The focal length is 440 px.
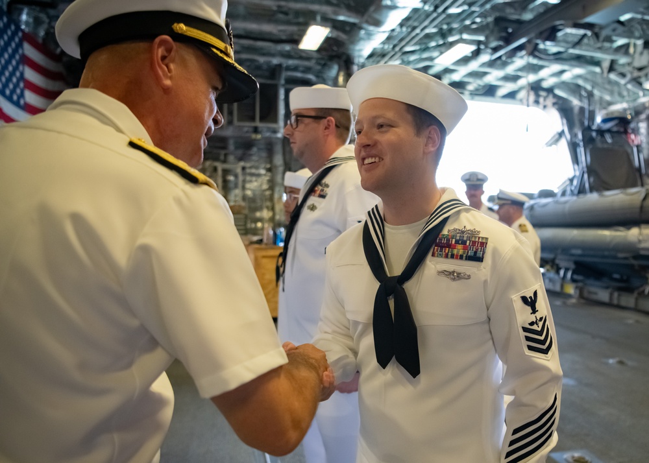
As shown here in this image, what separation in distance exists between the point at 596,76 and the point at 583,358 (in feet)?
21.6

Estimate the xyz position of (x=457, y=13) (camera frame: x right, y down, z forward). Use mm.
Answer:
(1818, -2982, 5965)

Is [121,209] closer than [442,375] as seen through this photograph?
Yes

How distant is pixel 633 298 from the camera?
22.8ft

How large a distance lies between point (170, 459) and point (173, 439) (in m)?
0.25

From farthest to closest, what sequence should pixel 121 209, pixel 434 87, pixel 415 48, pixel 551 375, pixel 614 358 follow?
pixel 415 48
pixel 614 358
pixel 434 87
pixel 551 375
pixel 121 209

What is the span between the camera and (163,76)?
32.8 inches

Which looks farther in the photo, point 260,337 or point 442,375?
point 442,375

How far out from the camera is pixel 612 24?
6.38m

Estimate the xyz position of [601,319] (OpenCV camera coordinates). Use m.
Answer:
(4.05, 1.28, 6.35)

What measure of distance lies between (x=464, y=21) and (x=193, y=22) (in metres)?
6.20

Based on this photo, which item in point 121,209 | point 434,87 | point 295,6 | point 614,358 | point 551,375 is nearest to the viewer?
point 121,209

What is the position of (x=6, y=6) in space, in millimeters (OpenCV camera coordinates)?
(-3668, -2592, 5020)

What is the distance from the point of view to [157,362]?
75 cm

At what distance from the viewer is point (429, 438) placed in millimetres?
1225

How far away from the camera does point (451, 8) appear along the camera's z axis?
18.1 feet

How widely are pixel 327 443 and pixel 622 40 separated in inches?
339

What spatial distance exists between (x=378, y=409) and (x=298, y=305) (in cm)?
104

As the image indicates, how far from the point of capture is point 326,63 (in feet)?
25.1

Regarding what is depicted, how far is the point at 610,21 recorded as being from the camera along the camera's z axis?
19.2 ft

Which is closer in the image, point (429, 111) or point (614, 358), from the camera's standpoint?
point (429, 111)

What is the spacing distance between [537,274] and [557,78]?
9.33 meters

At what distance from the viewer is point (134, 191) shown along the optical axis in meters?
0.67
